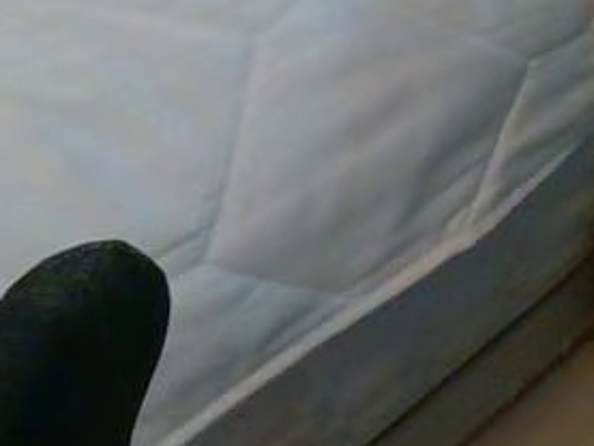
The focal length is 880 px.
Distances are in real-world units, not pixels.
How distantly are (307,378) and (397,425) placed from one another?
0.685 ft

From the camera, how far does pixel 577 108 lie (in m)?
0.386

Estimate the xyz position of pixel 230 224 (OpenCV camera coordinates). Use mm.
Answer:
(-24, 1, 331)

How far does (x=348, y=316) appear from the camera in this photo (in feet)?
1.217

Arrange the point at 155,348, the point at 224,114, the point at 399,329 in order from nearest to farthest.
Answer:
the point at 155,348 < the point at 224,114 < the point at 399,329

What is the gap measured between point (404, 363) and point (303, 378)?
101 mm

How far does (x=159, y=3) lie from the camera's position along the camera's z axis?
34.2 centimetres

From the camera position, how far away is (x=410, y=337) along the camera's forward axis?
1.484ft

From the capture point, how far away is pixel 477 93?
35.4 centimetres

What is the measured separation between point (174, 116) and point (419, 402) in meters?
0.325

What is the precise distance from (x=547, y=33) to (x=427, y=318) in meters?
0.158

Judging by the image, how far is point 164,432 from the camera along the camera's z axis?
0.347 meters

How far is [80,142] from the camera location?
0.328 m

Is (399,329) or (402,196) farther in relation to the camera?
(399,329)

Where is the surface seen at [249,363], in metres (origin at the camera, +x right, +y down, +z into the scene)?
(-0.018, 0.056, 0.354)

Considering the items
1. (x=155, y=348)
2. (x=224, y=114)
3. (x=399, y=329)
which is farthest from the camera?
(x=399, y=329)

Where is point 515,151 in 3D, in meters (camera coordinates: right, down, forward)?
(0.095, -0.031, 0.376)

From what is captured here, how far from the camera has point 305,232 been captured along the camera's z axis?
0.341 metres

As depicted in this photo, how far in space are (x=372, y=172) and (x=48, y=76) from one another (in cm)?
12.7

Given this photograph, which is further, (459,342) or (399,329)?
(459,342)

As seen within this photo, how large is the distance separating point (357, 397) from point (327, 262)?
0.454ft

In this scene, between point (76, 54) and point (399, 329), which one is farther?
point (399, 329)

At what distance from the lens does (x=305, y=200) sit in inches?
13.29
